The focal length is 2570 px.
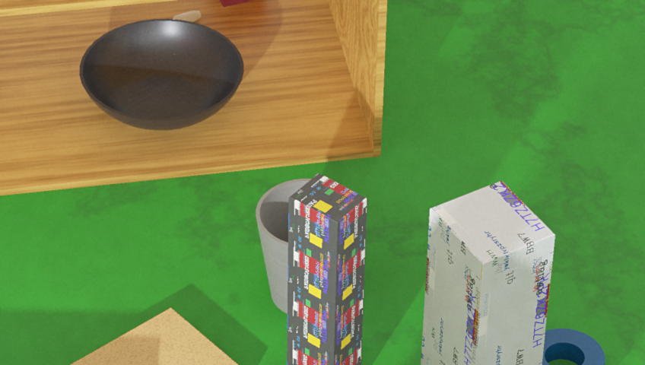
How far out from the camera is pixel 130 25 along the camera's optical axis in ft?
7.59

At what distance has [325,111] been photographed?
2285mm

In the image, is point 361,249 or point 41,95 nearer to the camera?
point 361,249

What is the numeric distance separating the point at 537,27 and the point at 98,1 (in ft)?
1.61

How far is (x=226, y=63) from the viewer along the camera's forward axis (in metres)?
2.30

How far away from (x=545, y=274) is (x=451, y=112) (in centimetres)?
42.2

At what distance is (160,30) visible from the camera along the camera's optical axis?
232.1 cm

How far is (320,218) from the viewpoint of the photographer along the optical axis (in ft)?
6.23

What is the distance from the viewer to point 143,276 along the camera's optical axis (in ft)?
6.98

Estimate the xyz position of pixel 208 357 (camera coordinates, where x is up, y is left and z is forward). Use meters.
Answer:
(-0.138, 0.090, 2.026)

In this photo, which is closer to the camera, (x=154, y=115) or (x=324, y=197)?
(x=324, y=197)

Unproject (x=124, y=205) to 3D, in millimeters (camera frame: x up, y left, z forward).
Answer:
(-20, 169, 2195)

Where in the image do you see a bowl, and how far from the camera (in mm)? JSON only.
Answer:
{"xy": [161, 73], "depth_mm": 2316}

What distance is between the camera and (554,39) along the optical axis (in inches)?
93.73

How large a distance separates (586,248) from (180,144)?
1.205 feet

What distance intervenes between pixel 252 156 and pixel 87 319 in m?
0.24

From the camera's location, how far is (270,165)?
223.4 centimetres

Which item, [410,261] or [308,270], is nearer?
[308,270]
